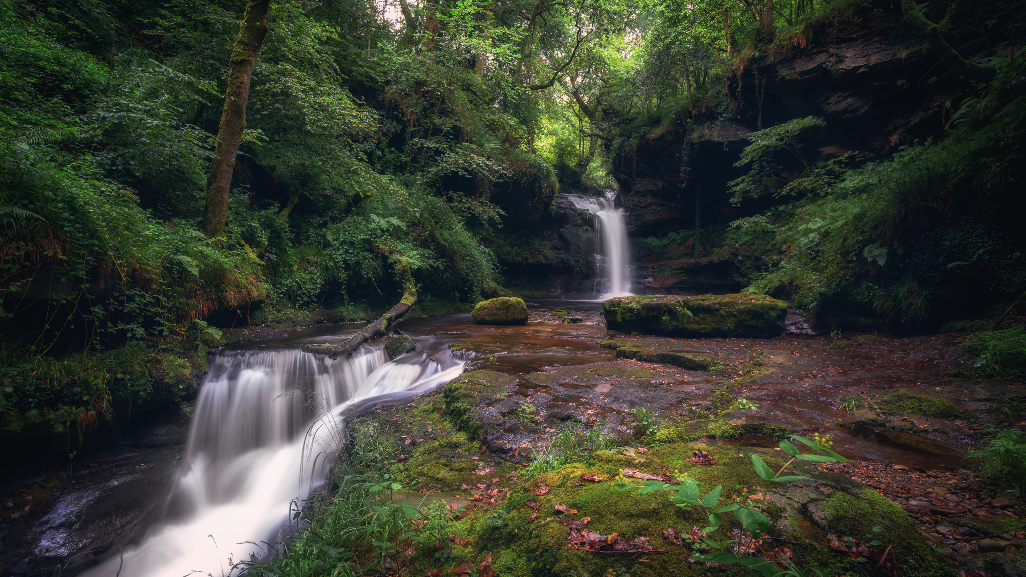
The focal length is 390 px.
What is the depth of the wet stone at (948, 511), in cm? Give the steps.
Opposite edges: (929, 509), (963, 513)
Actual size: about 20.7 cm
Size in pixels = sqrt((963 - 929)^2 + (513 - 509)^2) = 34 px
Depth = focal length * actual size / size in pixels = 390 * 20.7 / 34 = 237.4 cm
